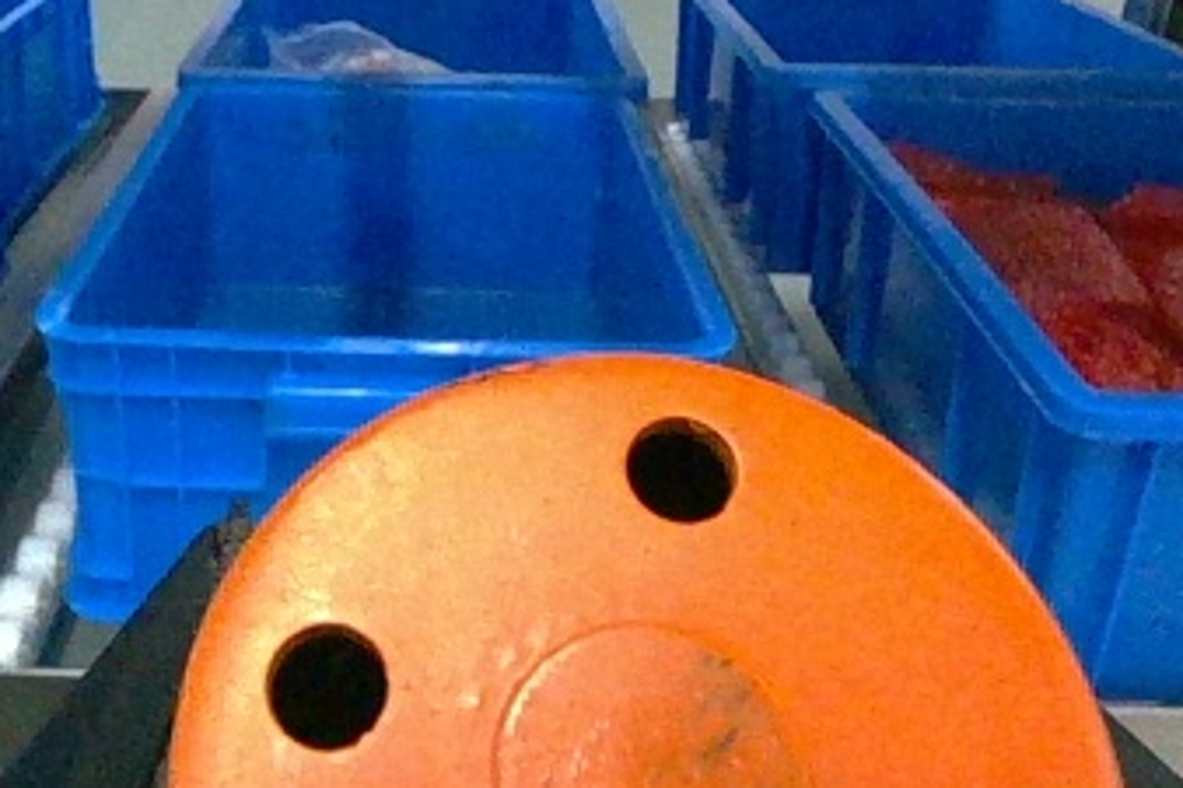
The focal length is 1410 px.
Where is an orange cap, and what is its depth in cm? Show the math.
Pixel: (624, 716)
Edges: (183, 707), (1097, 707)
Size in the image = 1097 - 183 = 914 px
Actual size ≈ 4.4 cm
Depth = focal length · actual size / size in the image = 1410 · 4.4 / 914 = 6.8 cm
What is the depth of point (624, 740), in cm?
6.4
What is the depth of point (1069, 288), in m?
0.899
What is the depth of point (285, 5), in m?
1.422
